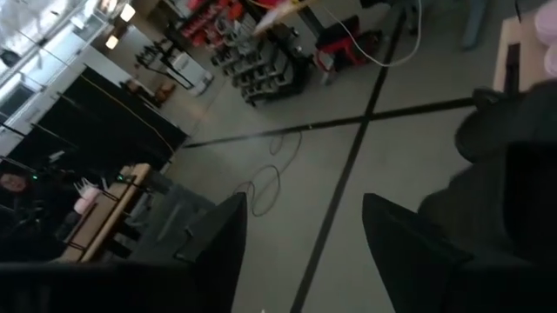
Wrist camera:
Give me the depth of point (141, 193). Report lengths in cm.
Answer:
211.5 cm
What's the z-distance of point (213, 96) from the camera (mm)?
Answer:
5375 mm
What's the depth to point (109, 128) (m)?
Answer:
3.749 m
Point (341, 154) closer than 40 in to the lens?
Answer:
No
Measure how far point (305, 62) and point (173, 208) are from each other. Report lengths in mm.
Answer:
2177 mm
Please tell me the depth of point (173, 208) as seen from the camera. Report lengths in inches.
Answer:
95.0 in
